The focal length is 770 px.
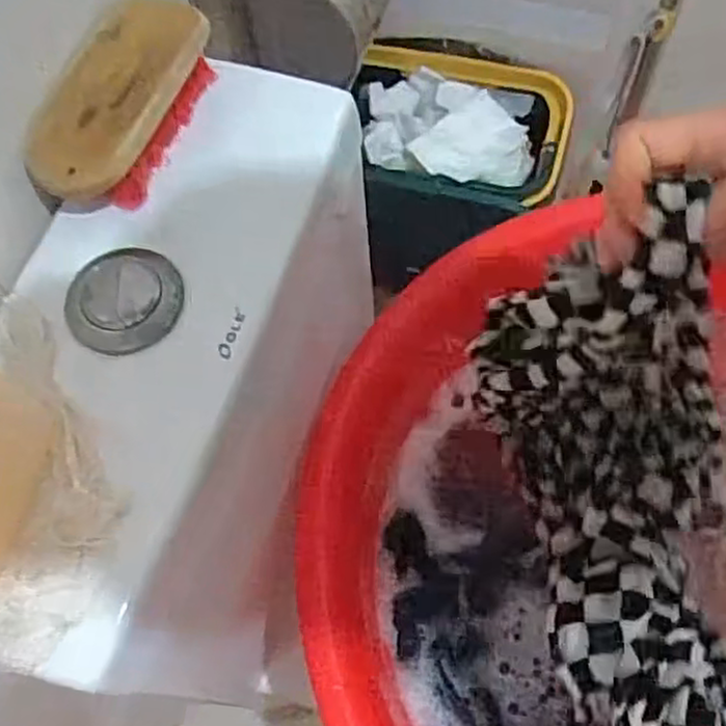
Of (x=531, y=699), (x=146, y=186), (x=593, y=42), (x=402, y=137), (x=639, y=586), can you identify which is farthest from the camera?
(x=593, y=42)

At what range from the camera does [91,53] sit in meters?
0.407

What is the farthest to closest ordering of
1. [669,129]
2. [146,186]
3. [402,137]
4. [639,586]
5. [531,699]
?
[402,137] → [531,699] → [146,186] → [639,586] → [669,129]

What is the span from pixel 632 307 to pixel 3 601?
0.963 ft

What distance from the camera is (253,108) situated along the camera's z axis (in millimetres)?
442

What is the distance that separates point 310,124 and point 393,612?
1.072 feet

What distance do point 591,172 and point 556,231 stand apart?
434mm

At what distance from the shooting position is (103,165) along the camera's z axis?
385mm

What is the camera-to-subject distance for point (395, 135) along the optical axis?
71.5 cm

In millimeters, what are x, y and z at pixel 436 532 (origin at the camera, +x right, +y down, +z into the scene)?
(54, 124, 563)

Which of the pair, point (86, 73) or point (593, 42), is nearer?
point (86, 73)

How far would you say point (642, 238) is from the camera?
0.305m

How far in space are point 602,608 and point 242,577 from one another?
0.672ft

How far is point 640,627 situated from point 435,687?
0.691 ft

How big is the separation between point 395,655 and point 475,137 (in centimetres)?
46.5

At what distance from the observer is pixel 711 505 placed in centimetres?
52.8

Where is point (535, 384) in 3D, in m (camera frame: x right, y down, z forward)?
(0.087, 0.011, 0.391)

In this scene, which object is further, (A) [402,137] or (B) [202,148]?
(A) [402,137]

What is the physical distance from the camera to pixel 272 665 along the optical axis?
25.12 inches

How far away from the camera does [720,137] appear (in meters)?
0.301

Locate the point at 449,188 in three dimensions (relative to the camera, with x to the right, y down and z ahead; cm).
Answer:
(7.7, -15.5, 68.9)

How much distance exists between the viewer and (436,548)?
55.6 centimetres

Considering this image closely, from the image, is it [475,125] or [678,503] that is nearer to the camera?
[678,503]
